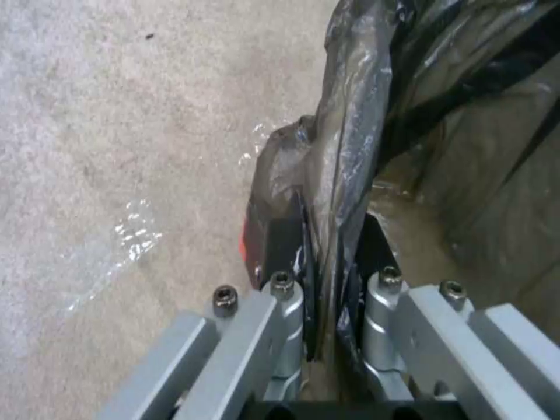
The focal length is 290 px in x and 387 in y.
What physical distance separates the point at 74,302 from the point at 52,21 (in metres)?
0.23

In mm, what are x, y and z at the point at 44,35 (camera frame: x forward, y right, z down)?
(304, -252, -146)

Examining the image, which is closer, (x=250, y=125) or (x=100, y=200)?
(x=100, y=200)

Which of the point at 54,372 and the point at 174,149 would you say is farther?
the point at 174,149

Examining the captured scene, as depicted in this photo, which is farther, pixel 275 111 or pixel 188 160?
pixel 275 111

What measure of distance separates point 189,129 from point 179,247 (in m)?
0.10

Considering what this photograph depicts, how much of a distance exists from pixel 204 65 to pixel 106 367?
266mm

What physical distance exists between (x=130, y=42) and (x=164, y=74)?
0.05 meters

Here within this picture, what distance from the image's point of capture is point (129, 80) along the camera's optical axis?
1.046 feet

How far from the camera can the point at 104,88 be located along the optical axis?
30.9cm

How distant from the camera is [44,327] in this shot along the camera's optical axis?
9.78 inches

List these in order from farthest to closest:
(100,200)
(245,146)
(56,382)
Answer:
(245,146) > (100,200) > (56,382)

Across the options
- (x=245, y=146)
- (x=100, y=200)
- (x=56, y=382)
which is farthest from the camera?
(x=245, y=146)

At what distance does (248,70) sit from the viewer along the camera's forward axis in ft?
1.21

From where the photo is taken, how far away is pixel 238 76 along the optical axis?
1.193ft

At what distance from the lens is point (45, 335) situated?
247 millimetres

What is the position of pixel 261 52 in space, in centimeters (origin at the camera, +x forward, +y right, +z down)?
(38.1, -2.5, -16.4)

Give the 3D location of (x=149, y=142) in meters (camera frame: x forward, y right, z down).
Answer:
(0.309, -0.141, -0.060)

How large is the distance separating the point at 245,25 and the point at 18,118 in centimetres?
26.4

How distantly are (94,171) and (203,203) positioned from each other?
0.361 feet

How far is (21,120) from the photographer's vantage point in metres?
0.28

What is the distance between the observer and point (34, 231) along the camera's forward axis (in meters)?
0.26

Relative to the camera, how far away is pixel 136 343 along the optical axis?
0.26 metres
